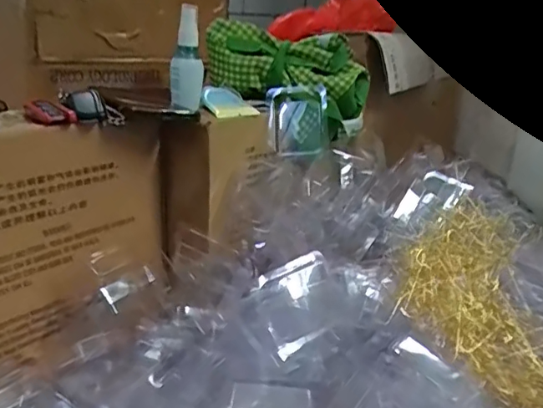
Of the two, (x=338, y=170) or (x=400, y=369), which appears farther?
(x=338, y=170)

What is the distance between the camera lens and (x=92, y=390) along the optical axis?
1.774ft

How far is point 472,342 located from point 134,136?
1.277 ft

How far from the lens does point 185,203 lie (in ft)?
2.11

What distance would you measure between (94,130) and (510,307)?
0.43 meters

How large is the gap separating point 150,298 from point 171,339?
0.204 ft

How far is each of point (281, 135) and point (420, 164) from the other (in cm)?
18.1

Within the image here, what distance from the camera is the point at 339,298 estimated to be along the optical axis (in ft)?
1.67

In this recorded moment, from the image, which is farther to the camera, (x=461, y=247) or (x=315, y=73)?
(x=315, y=73)

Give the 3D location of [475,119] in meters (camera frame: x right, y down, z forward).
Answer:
(0.382, -0.159, 0.985)

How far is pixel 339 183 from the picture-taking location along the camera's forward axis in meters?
0.63

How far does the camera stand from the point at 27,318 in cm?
53.7

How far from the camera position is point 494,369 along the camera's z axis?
1.484 ft

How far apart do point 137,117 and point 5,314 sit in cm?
23.6

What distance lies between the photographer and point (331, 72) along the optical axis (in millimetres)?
679

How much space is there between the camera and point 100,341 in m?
0.55

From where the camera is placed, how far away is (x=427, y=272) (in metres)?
0.47

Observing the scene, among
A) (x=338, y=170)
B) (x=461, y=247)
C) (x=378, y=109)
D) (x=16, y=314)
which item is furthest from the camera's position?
(x=378, y=109)

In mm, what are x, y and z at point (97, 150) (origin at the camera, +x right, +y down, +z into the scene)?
(-182, -56, 549)

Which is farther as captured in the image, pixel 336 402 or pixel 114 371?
pixel 114 371

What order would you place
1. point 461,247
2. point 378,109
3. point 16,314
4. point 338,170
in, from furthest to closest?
point 378,109, point 338,170, point 16,314, point 461,247

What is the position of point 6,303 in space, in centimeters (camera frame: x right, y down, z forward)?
(-26.0, 9.8, 51.7)

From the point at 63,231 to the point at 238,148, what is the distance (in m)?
0.21
